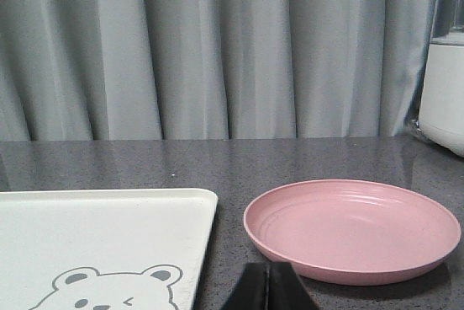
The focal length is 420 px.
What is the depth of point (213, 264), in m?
0.375
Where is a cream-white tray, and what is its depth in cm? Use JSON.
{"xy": [102, 265], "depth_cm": 36.9}
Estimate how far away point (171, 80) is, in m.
0.773
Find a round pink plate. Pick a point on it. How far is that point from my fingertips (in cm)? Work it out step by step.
Where the fingertips would meet: pixel (268, 294), depth ≈ 12.0 cm
Round pink plate: pixel (348, 232), depth ≈ 41.7 cm
Ahead = object depth − fingertip depth = 41.7 − 12.0 = 29.7 cm
Right of the fingertips ≈ 8.0 cm
Down from the fingertips ≈ 1.2 cm
Total distance = √(ahead² + right² + down²) = √(29.7² + 8.0² + 1.2²) = 30.8 cm
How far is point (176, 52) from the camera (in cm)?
75.5
